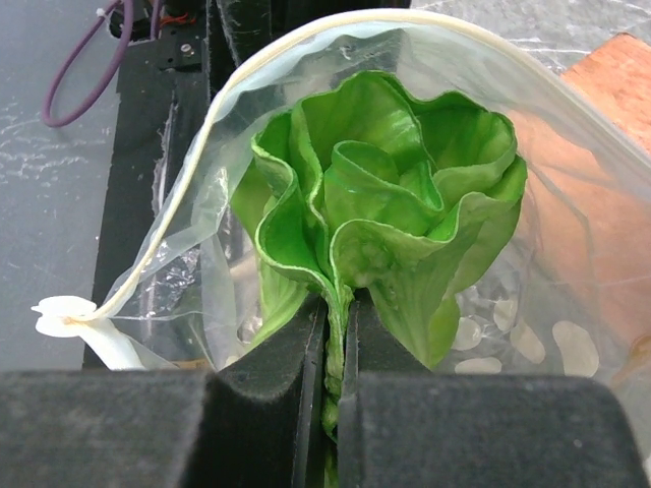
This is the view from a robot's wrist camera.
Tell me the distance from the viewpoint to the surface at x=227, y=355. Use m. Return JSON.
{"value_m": 0.322}

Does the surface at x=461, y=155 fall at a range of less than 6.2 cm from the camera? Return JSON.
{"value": false}

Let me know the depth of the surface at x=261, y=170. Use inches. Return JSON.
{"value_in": 5.3}

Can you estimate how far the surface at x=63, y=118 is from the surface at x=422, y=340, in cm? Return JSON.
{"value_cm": 46.4}

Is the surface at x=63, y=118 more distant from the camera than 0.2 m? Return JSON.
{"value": true}

